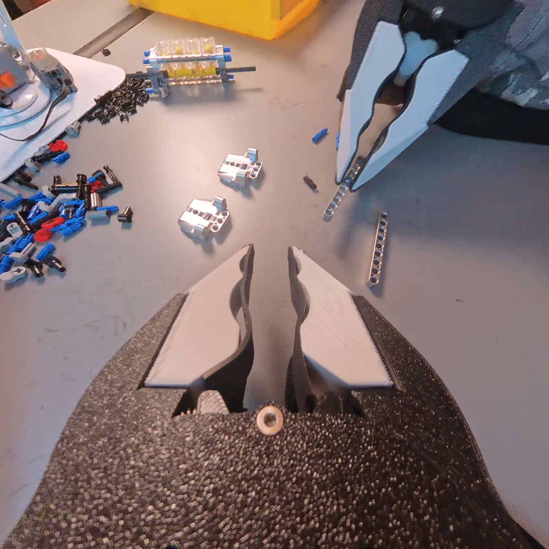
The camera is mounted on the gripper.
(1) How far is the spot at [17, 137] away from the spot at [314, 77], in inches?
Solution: Around 13.6in, point to point.
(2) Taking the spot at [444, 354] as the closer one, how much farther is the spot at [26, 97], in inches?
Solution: About 3.7in further away.
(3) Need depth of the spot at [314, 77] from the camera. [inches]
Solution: About 11.8in from the camera.
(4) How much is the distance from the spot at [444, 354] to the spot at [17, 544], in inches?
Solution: Somewhere around 8.0in.
